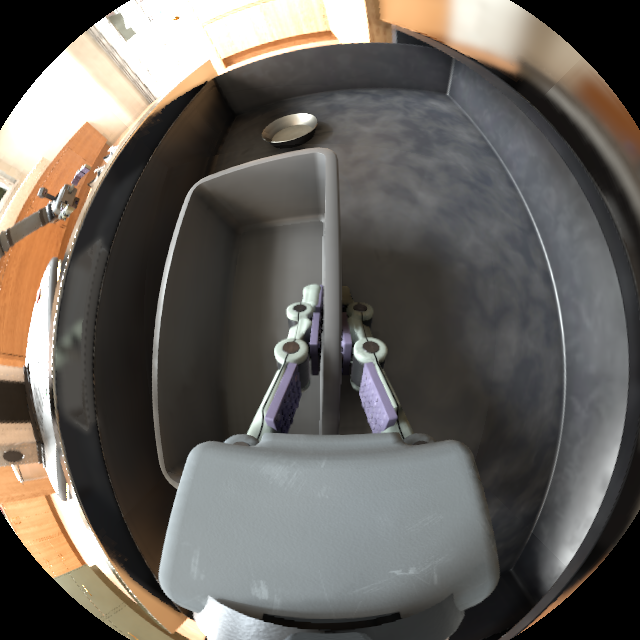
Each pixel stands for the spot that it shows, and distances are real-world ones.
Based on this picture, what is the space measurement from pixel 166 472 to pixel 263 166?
0.238 metres

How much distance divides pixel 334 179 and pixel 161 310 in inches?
5.66

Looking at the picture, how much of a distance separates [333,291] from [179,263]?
12.2 centimetres

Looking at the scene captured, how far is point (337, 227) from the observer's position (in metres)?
0.112

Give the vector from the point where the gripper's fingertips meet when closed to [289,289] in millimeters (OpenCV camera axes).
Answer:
(-31, -21, 46)

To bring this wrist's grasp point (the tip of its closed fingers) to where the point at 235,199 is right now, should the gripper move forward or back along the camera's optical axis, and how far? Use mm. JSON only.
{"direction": "forward", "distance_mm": 30}

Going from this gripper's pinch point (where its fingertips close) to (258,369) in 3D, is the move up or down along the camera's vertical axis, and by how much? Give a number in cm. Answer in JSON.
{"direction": "down", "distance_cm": 4.6}

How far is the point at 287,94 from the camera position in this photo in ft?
0.954

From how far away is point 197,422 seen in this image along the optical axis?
149 mm

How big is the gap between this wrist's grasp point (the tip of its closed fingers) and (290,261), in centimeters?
7.5

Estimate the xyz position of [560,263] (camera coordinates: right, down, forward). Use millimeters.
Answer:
(284, -67, 148)

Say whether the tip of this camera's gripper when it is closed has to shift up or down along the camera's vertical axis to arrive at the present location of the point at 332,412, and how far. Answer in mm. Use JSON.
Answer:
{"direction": "down", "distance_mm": 47}

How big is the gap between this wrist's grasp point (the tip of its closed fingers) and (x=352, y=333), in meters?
0.035

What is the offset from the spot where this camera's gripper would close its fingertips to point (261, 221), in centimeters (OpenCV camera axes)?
(-6.3, -9.2, 6.0)

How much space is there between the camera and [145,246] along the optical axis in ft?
0.604

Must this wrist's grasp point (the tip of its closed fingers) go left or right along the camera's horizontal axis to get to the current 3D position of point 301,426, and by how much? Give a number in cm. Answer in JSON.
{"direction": "left", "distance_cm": 2.0}

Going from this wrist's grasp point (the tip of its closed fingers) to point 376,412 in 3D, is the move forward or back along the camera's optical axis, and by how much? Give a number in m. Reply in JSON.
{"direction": "back", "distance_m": 0.062}

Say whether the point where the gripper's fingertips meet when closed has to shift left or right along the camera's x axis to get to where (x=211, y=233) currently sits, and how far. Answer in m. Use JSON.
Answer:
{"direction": "left", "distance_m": 0.102}

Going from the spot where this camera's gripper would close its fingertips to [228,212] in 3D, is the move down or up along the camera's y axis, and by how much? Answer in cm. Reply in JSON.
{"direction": "up", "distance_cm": 9.8}

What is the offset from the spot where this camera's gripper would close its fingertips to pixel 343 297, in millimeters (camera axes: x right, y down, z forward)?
(8, -9, -9)
